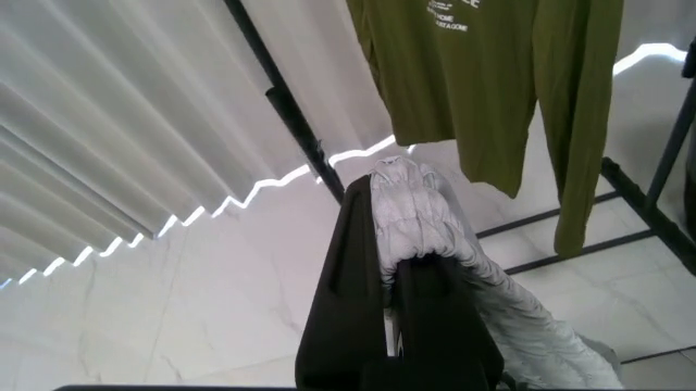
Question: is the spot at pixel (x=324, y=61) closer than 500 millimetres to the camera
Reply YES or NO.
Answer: NO

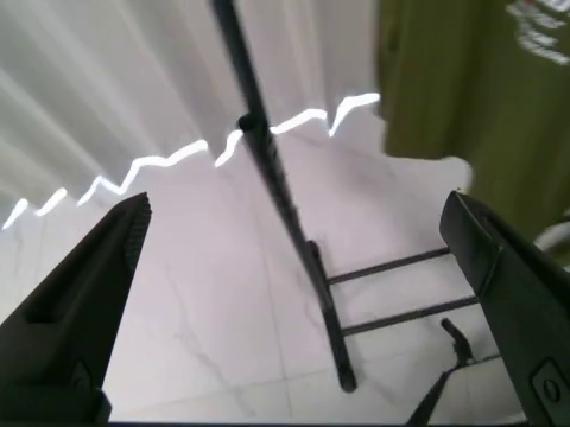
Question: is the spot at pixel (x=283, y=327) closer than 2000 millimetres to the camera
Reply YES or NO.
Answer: YES

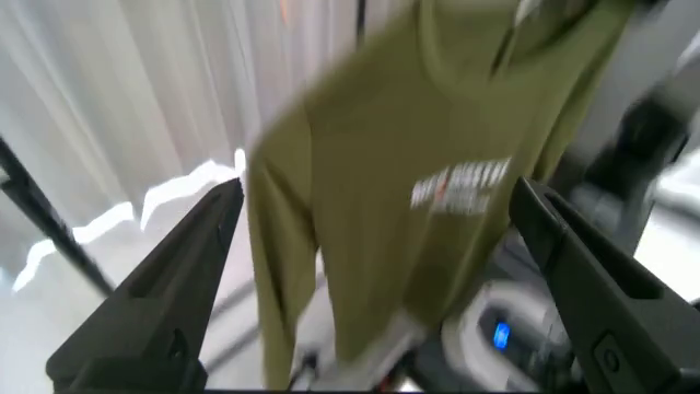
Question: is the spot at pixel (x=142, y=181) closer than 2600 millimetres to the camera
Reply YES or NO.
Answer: YES

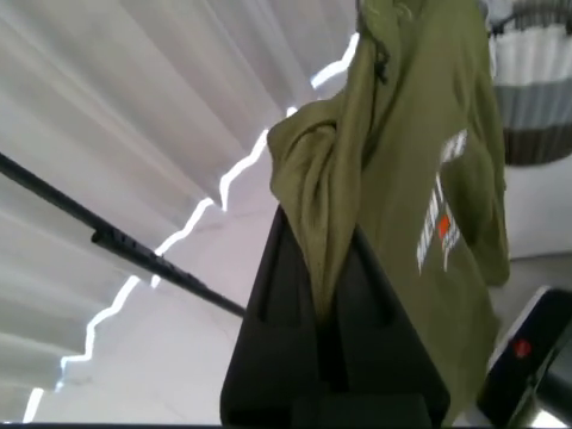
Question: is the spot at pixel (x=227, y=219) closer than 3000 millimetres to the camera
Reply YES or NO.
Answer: YES

